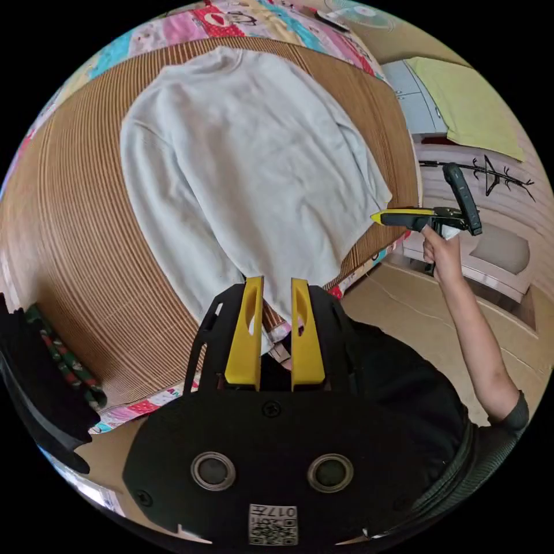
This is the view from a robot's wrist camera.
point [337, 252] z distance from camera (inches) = 11.6
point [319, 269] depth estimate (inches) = 11.2
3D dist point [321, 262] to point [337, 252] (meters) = 0.045
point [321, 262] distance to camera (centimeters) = 28.1
